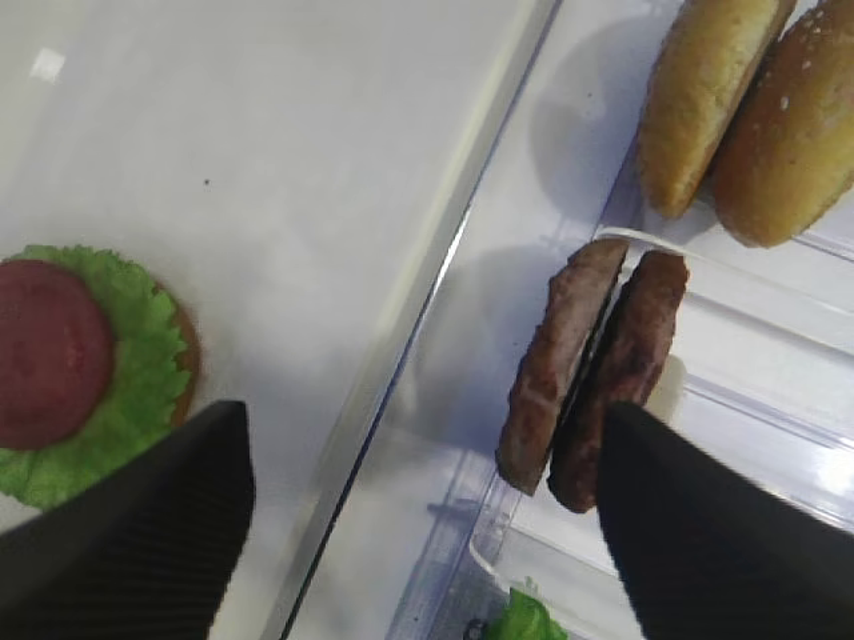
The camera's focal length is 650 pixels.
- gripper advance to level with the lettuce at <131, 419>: 5.5in
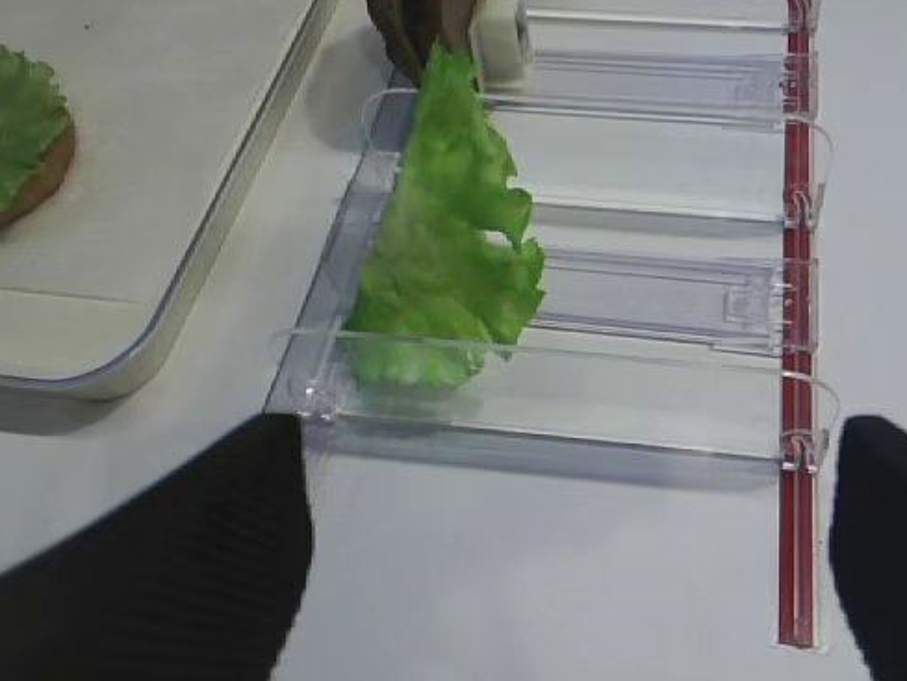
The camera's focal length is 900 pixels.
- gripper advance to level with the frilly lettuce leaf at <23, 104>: 11.2in
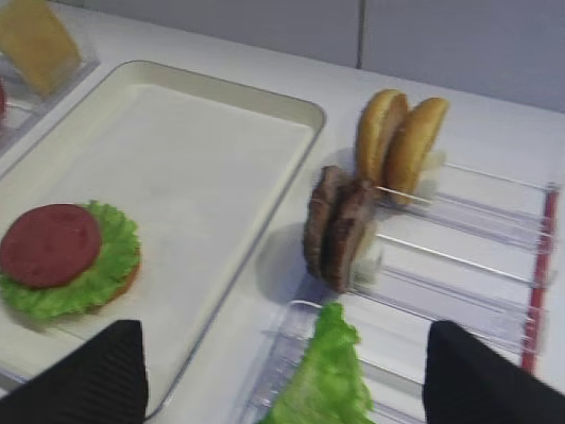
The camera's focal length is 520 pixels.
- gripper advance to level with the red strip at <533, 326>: 9.7in
